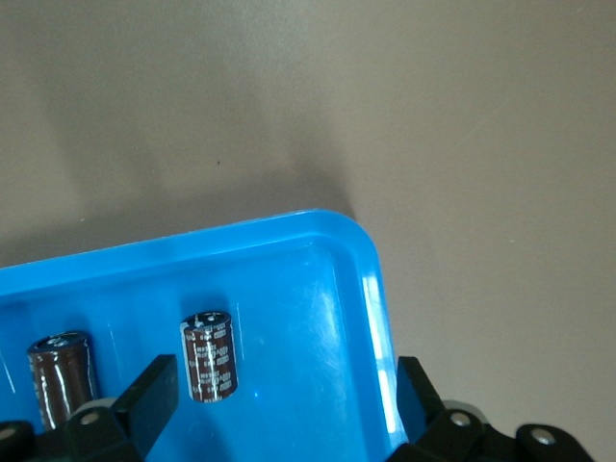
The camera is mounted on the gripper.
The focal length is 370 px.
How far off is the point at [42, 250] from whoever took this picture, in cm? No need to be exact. Approximately 23 cm.
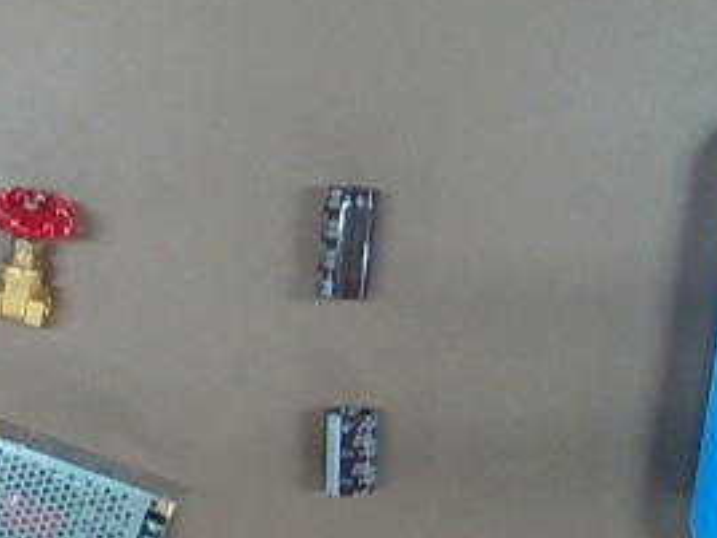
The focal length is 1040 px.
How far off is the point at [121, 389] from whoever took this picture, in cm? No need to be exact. Approximately 59 cm.
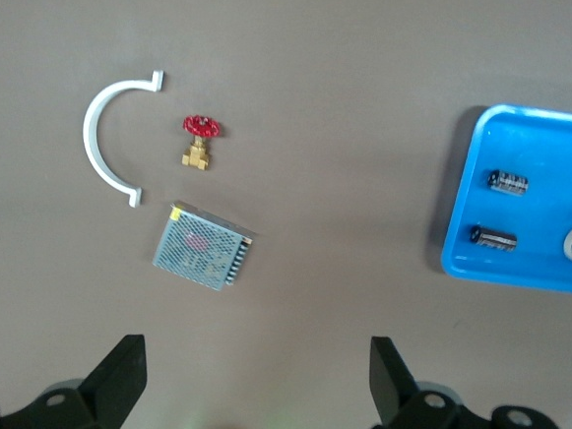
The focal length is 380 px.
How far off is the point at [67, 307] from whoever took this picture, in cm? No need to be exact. Approximately 63 cm.
